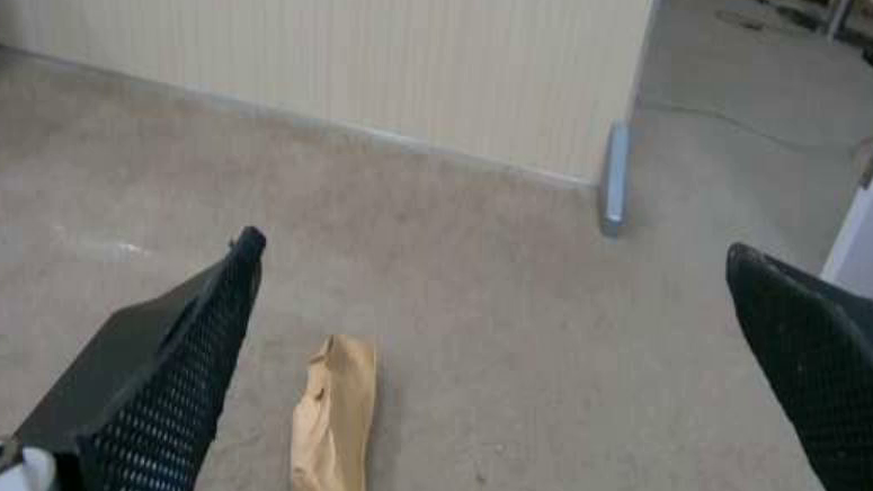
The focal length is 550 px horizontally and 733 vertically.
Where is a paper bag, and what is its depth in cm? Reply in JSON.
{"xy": [333, 443], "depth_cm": 52.2}
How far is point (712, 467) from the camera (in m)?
0.66
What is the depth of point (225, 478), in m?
0.54
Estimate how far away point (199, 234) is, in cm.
79.4
